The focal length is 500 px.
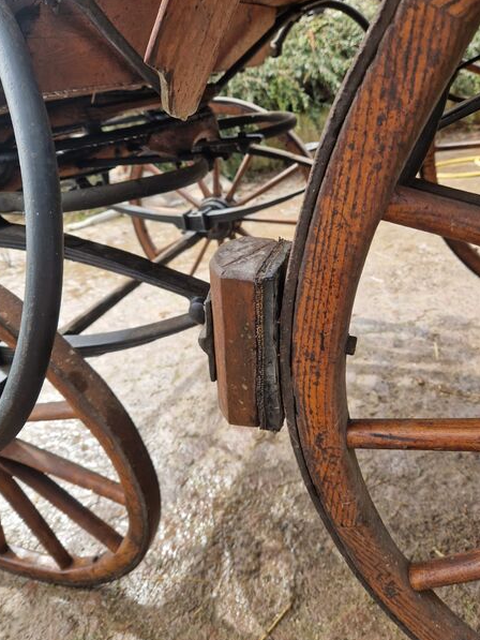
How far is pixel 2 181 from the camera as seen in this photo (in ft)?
2.69

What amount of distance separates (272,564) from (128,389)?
73 cm

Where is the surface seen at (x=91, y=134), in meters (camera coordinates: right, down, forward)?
(-0.30, -0.38, 1.02)

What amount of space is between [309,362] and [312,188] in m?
0.15

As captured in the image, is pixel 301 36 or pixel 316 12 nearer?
pixel 316 12

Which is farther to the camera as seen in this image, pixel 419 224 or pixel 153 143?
pixel 153 143

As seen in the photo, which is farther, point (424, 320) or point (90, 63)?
point (424, 320)

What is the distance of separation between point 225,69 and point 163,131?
0.18 m

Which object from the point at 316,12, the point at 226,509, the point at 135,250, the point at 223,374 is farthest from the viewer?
the point at 135,250

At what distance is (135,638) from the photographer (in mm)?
844

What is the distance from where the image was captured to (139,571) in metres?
0.96

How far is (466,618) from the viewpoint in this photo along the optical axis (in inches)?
31.3

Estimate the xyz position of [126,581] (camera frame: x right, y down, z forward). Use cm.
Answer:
(-21, 49, 94)

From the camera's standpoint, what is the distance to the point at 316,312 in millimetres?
413

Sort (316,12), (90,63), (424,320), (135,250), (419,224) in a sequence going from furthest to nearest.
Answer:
(135,250) → (424,320) → (316,12) → (90,63) → (419,224)

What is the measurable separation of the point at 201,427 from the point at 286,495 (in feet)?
1.06

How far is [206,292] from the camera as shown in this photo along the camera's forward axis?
2.80ft

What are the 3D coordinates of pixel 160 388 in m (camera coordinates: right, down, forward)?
(-0.23, 0.20, 1.48)

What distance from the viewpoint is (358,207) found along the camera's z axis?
37 cm

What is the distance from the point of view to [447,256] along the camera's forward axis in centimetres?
195

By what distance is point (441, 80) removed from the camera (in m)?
0.32

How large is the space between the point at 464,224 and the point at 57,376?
1.69 feet

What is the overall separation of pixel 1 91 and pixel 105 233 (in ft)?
8.25
